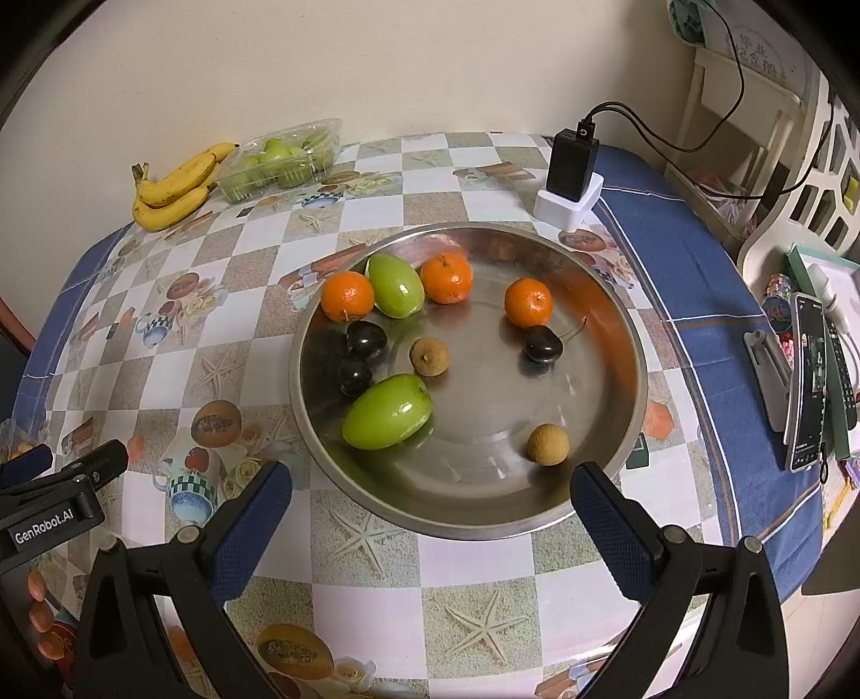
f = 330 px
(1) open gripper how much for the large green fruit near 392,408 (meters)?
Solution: 0.036m
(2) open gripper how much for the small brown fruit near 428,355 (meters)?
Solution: 0.025m
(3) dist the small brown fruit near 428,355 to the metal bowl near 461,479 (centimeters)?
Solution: 8.0cm
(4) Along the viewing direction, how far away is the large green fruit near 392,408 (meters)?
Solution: 0.185m
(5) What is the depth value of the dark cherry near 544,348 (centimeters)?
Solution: 21.2cm
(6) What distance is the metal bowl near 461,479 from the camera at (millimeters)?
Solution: 193mm
